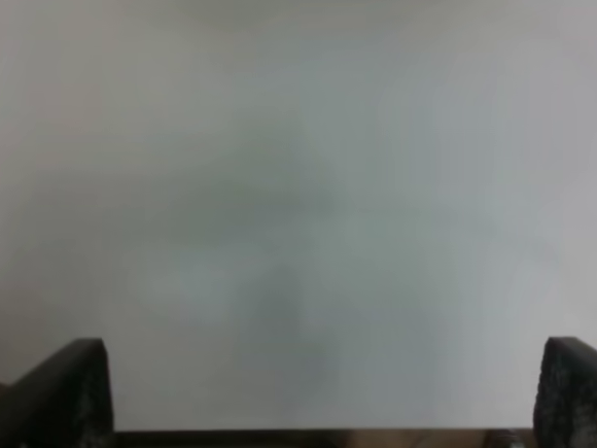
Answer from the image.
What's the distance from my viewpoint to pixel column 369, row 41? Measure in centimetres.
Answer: The camera is separated from pixel column 369, row 41 by 31.7 cm.
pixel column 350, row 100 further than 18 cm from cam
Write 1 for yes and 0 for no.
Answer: 1
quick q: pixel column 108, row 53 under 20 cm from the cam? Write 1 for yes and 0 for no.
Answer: 0
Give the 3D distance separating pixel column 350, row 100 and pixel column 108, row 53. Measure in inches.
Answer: The direct distance between pixel column 350, row 100 and pixel column 108, row 53 works out to 5.1 in.
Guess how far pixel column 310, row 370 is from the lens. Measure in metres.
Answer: Pixel column 310, row 370 lies at roughly 0.302 m from the camera.
